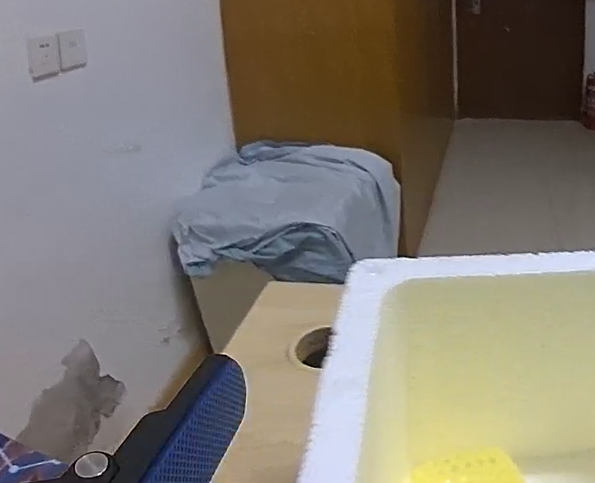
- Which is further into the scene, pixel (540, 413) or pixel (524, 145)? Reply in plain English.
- Pixel (524, 145) is more distant.
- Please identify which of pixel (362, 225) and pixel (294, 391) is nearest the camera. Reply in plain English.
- Closer: pixel (294, 391)
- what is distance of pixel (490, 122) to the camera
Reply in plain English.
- Pixel (490, 122) sits about 3.66 m away.
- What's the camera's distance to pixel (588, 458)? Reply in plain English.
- The depth is 0.25 m.
